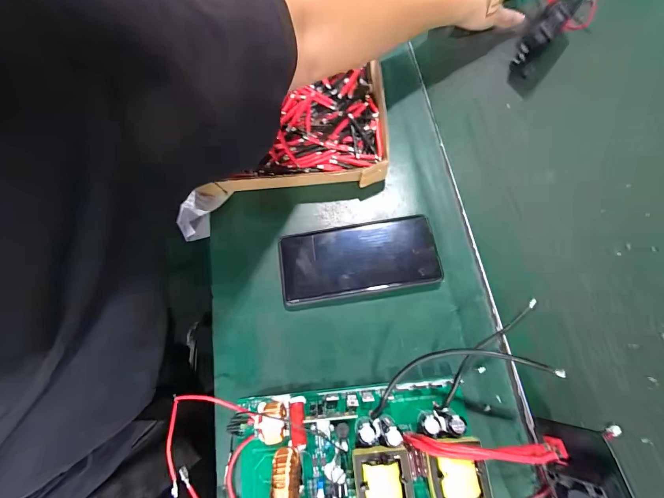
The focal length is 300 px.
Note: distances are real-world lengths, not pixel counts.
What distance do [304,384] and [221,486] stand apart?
10.9 centimetres

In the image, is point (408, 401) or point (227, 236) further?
point (227, 236)

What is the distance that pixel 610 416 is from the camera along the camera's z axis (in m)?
0.282

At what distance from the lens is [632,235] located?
1.129 ft

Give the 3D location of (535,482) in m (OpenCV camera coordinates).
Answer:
(0.174, 0.200, 0.260)

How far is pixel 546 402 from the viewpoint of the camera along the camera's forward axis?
0.291 metres

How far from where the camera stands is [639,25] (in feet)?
1.809

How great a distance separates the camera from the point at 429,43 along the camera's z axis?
45.3 cm

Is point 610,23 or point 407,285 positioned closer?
point 407,285

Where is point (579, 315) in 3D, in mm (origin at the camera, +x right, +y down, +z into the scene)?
(262, 71, 322)

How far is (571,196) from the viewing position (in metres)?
0.368

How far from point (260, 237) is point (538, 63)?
1.398ft

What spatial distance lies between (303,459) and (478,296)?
230 mm

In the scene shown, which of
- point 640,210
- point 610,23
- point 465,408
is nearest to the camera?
point 465,408

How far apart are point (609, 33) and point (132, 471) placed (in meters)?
1.026

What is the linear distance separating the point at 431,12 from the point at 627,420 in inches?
17.59

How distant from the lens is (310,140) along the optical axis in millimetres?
357

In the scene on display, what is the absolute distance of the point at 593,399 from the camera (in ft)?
0.947

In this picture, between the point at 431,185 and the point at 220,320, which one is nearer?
the point at 220,320

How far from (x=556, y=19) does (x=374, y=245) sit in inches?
14.56

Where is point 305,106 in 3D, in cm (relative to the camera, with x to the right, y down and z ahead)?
(-3.2, -17.6, 37.4)

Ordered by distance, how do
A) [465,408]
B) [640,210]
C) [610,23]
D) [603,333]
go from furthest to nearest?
[610,23] > [640,210] > [603,333] > [465,408]

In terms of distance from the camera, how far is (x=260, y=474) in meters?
0.268
